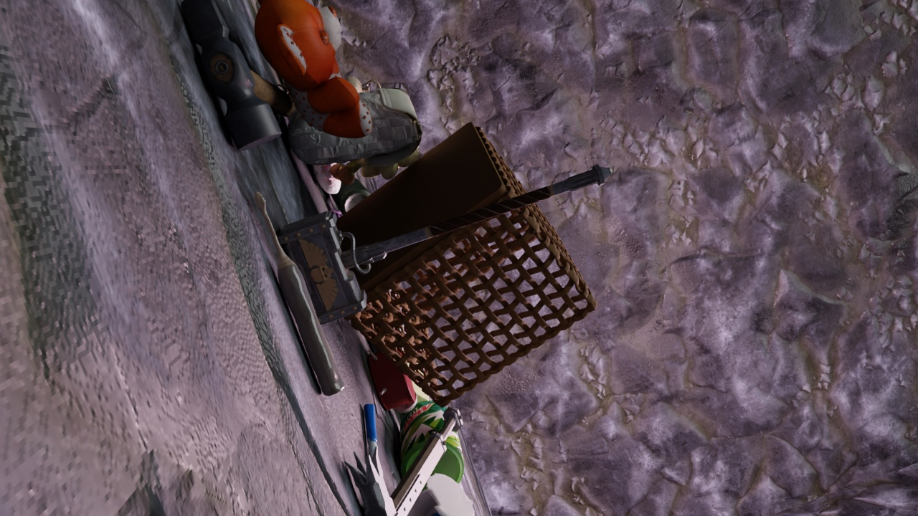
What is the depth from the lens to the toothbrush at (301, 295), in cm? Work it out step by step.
Opposite edges: (256, 192), (334, 394)
Actual span parallel to the image plane ≈ 18.5 cm
Span in pixels = √((334 - 256)² + (394 - 192)²) = 217 px
Focal length ≈ 660 px
Depth = focal length · actual span / span in pixels = 660 · 18.5 / 217 = 56.3 cm
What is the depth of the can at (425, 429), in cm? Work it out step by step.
Opposite edges: (418, 397), (459, 482)
Actual span parallel to the image plane ≈ 13.1 cm
Span in pixels = √((459 - 418)² + (482 - 397)²) = 94 px
Depth = focal length · actual span / span in pixels = 660 · 13.1 / 94 = 92.0 cm
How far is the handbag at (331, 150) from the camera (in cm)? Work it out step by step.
Opposite edges: (288, 131), (422, 131)
Actual span parallel to the image plane ≈ 18.0 cm
Span in pixels = 422 - 288 = 134 px
Depth = focal length · actual span / span in pixels = 660 · 18.0 / 134 = 88.7 cm
